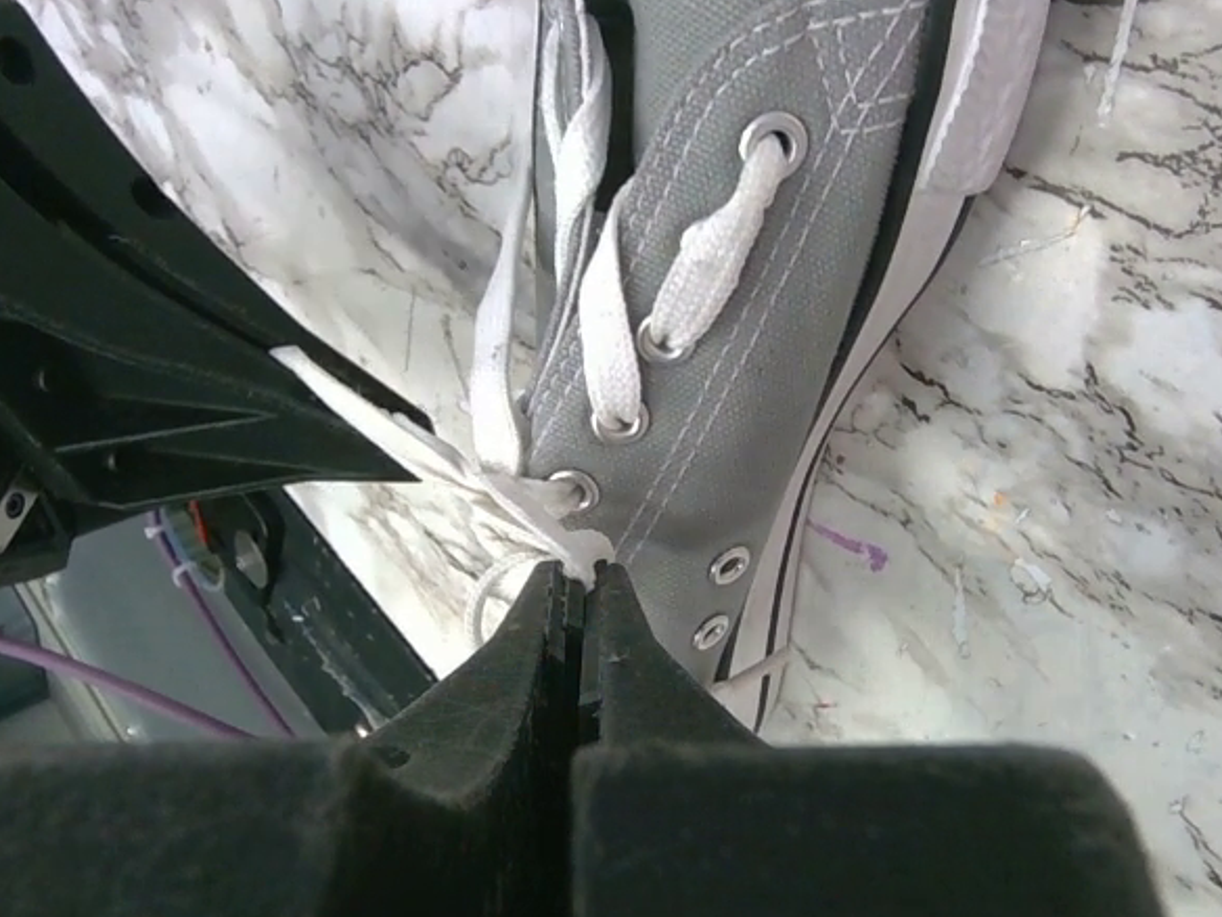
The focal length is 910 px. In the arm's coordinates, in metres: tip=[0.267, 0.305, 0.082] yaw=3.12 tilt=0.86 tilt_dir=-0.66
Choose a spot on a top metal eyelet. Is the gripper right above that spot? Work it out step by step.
Top metal eyelet: pixel (781, 128)
Going straight down, the gripper lands at: (660, 541)
Gap right in the picture ≈ 0.019 m
Gap up in the picture ≈ 0.069 m
Picture right, in the arm's axes = (cos(yaw), sin(yaw)) = (cos(3.12), sin(3.12)) = (-1.000, 0.022)
Picture up, in the arm's axes = (-sin(yaw), cos(yaw)) = (-0.022, -1.000)
Move = gap right × picture right + gap up × picture up = 0.019 × (-1.000, 0.022) + 0.069 × (-0.022, -1.000) = (-0.021, -0.069) m
Goal = tip + move = (0.267, 0.305) + (-0.021, -0.069) = (0.246, 0.236) m
Length of the move = √((-0.021)² + (-0.069)²) = 0.072 m
Lined up (within 0.02 m)? 0.072 ≥ 0.02, so no
